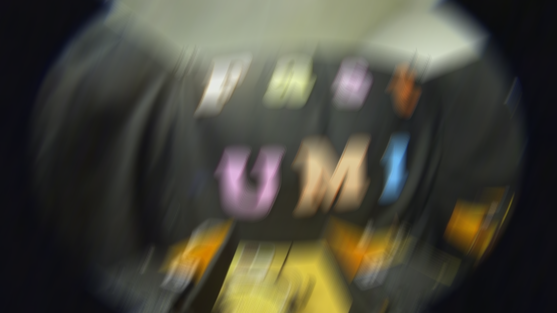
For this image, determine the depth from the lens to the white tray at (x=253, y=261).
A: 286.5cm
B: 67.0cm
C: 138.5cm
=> B: 67.0cm
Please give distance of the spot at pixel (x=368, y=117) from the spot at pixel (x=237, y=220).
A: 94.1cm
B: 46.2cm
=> A: 94.1cm
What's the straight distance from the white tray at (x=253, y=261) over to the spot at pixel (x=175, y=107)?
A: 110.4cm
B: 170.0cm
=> A: 110.4cm
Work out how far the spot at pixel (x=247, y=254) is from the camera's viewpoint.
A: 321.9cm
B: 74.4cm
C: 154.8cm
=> B: 74.4cm
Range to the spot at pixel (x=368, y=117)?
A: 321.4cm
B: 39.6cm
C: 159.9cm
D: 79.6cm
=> D: 79.6cm
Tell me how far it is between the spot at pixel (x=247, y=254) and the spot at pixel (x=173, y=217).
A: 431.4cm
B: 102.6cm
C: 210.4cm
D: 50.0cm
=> D: 50.0cm
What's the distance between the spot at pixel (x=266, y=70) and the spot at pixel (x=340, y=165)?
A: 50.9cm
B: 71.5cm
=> B: 71.5cm
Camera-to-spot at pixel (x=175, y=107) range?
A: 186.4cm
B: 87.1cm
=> B: 87.1cm
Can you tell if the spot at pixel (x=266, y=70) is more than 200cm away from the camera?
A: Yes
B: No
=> B: No
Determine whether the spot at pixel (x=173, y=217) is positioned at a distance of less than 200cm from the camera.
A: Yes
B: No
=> A: Yes
